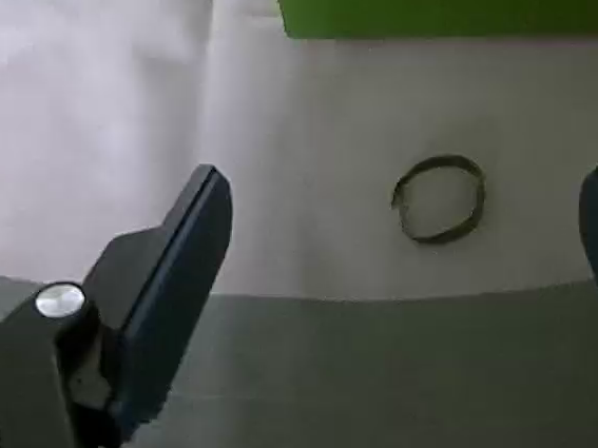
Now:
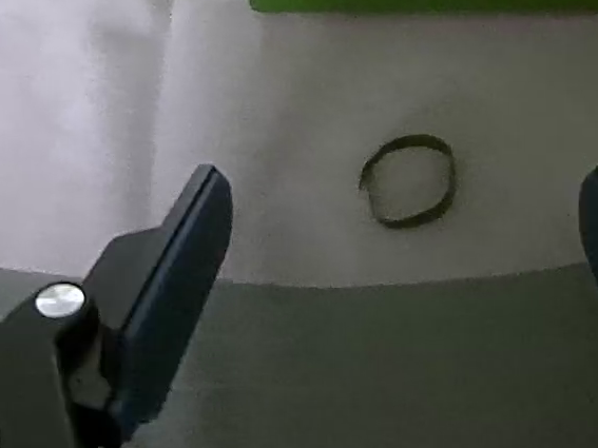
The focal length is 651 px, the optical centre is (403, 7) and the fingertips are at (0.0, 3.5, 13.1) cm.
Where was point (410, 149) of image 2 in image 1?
[440, 169]
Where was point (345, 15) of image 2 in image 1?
[377, 41]
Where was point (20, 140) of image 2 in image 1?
[60, 163]
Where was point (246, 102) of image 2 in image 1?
[282, 126]
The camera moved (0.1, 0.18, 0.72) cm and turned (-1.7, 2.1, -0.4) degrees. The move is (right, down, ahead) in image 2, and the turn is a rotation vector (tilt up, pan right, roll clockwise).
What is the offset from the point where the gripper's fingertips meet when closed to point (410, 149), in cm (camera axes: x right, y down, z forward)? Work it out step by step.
Same point in image 1: (440, 169)
Lens distortion: small
With the camera's turn undone = (440, 169) rotated by (1.7, -2.1, 0.4) degrees = (415, 149)
Shift in x = 415 − 410 = 5 px, too small to triangulate
Depth by eye ≈ 14.0 cm
Right of the camera = (x − centre x) × depth ÷ focal length = (410 − 403) × 14.0 ÷ 651 = 0.2 cm
Down from the camera = (y − centre y) × depth ÷ focal length = (149 − 7) × 14.0 ÷ 651 = 3.1 cm
Offset = (right, down, depth) − fingertips = (0.2, 3.1, 14.0) − (0.0, 3.5, 13.1) = (0.2, -0.4, 0.9) cm
Would closing now pinch that exact spot? maybe
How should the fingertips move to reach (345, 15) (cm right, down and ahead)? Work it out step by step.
Same point in image 1: (377, 41)
Lens distortion: small
With the camera's turn undone = (377, 41) rotated by (1.7, -2.1, 0.4) degrees = (353, 21)
Shift in x = 353 − 345 = 8 px, too small to triangulate
Depth by eye ≈ 16.4 cm
Right of the camera = (x − centre x) × depth ÷ focal length = (345 − 403) × 16.4 ÷ 651 = -1.5 cm
Down from the camera = (y − centre y) × depth ÷ focal length = (15 − 7) × 16.4 ÷ 651 = 0.2 cm
Offset = (right, down, depth) − fingertips = (-1.5, 0.2, 16.4) − (0.0, 3.5, 13.1) = (-1.5, -3.3, 3.3) cm
Would closing now pinch that exact spot? no
